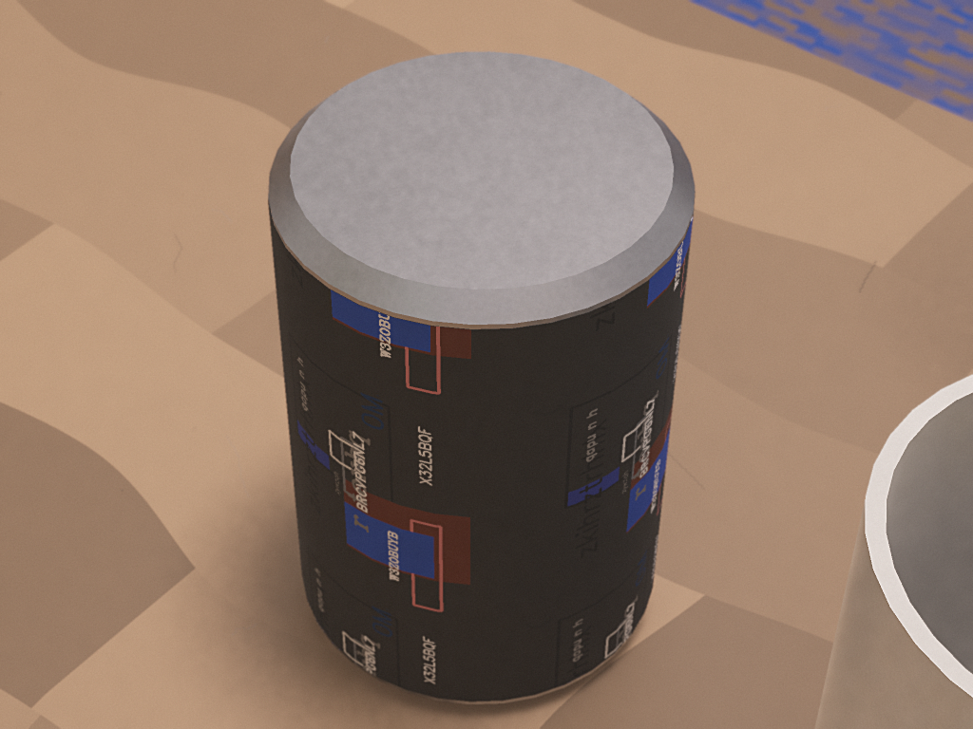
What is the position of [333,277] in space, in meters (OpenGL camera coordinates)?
(-0.025, 0.014, -0.311)

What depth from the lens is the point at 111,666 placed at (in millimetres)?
387

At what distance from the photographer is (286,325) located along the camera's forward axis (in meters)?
0.336

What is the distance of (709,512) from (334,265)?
0.138m

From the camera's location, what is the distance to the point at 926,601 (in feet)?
1.078

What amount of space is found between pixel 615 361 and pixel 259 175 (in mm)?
204

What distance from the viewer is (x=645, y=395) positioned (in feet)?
1.102

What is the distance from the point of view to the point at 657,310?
0.323m

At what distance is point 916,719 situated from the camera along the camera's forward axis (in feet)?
0.865

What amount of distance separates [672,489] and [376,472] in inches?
4.18

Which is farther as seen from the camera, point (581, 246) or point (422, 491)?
point (422, 491)

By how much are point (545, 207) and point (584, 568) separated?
0.243ft

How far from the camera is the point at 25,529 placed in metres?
0.413

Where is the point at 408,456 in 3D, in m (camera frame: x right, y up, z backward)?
(-0.014, -0.016, -0.329)

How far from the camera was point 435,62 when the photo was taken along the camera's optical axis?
350 mm

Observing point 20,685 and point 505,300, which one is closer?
point 505,300

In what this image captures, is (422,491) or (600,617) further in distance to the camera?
(600,617)
